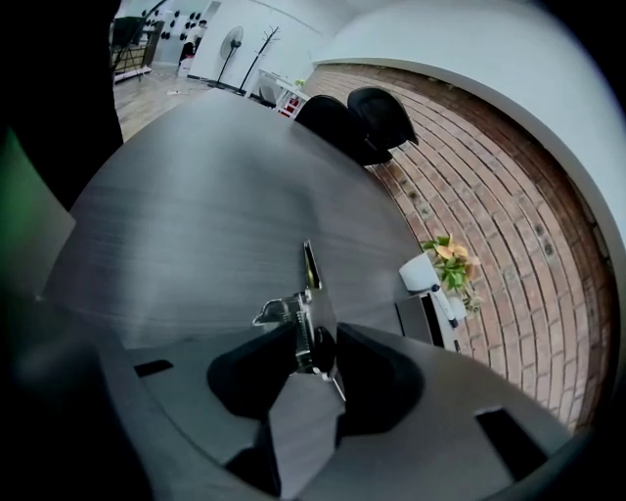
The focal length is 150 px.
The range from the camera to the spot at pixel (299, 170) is 242 millimeters.
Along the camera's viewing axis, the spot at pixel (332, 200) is 255 millimeters out.
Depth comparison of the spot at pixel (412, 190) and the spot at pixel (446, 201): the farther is the spot at pixel (412, 190).
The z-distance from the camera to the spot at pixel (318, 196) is 236 millimeters.
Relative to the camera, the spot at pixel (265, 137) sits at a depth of 238 millimeters.
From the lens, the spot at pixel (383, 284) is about 230 millimeters away.
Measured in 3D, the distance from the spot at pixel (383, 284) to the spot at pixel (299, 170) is 243 millimeters.
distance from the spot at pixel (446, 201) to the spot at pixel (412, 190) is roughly 161 millimeters
